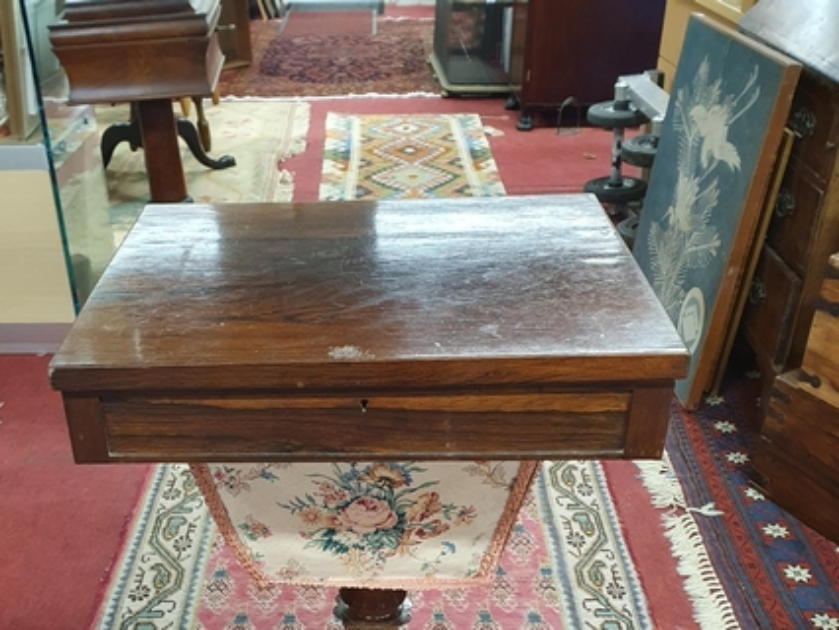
Depth reading at the rosewood work table seen at column 371, row 390? Roughly is fine. Say it as you would aloud.
one hundred forty-five centimetres

Depth to the drawer front seen at column 373, row 428, please. Roughly is fine. Say it as you would aloud.
one hundred forty-seven centimetres

For this image, is pixel column 461, row 489 less than 200 centimetres away from the camera? (Y/N)
Y

